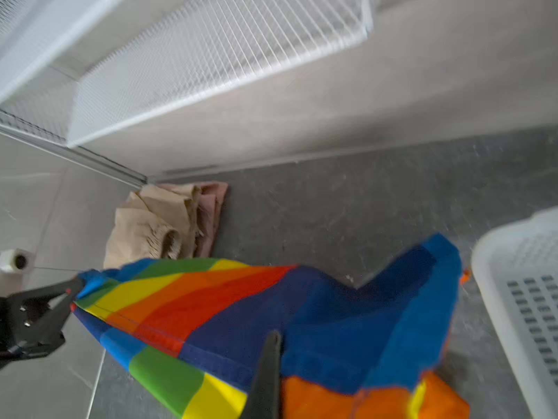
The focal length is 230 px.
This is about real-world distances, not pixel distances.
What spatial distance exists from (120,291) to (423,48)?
1.295ft

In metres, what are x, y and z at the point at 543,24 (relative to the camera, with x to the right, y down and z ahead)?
(0.231, -0.150, 0.198)

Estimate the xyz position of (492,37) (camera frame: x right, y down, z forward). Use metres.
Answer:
(0.200, -0.150, 0.214)

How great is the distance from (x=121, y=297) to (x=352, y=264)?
0.313m

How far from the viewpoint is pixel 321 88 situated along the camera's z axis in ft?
1.002

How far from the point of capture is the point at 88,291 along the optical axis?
29.3 cm

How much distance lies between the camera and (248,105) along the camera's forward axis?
362 mm

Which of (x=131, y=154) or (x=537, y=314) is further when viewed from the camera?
(x=131, y=154)

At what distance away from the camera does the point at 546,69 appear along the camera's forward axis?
0.234m

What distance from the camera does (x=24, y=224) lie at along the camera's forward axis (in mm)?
564

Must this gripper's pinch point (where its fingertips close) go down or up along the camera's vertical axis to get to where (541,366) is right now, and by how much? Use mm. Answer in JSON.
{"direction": "down", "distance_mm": 113}

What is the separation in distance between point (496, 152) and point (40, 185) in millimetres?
935

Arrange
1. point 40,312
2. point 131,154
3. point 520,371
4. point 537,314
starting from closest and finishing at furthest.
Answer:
point 520,371 → point 537,314 → point 40,312 → point 131,154

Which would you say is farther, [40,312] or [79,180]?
[79,180]

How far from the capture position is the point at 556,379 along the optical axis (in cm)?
24.7

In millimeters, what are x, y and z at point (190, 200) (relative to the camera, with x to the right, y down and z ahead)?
(-195, -18, 524)

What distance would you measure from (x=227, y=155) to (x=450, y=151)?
419 millimetres

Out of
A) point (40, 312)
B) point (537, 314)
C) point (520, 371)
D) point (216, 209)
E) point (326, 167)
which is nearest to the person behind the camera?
point (520, 371)

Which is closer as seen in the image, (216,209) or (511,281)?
(511,281)

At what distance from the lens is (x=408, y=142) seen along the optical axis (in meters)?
0.377

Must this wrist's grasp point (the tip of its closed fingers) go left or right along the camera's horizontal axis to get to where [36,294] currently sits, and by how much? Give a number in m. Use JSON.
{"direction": "left", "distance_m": 0.309}

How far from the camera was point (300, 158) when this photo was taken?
48.0cm

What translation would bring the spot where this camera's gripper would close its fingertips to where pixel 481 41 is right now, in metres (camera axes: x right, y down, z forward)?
(0.193, -0.200, 0.124)

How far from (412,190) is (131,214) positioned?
0.570m

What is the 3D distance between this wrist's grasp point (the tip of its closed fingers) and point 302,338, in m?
0.009

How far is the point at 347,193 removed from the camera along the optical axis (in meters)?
0.419

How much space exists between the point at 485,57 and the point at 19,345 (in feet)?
1.926
